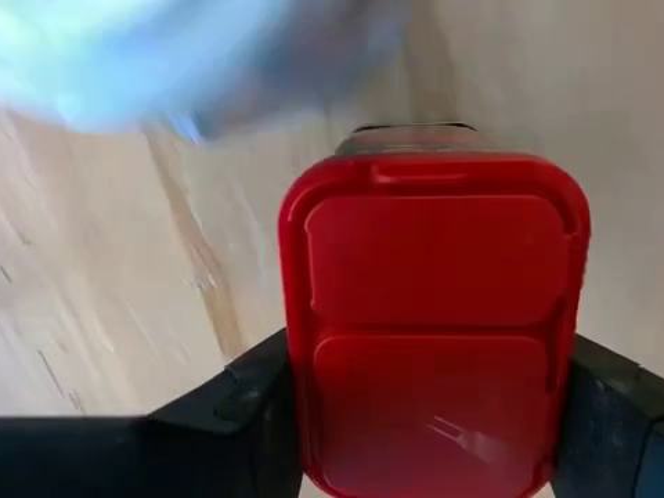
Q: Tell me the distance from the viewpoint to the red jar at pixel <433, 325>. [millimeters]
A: 69
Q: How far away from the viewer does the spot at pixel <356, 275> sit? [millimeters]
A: 69
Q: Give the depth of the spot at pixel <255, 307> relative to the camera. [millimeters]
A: 178
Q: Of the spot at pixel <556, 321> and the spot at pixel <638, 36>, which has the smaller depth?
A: spot at pixel <556, 321>
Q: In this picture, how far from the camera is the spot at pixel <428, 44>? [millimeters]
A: 136
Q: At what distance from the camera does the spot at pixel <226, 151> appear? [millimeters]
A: 157
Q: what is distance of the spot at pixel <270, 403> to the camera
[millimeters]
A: 68
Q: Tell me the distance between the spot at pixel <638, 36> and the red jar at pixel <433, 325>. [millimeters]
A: 123
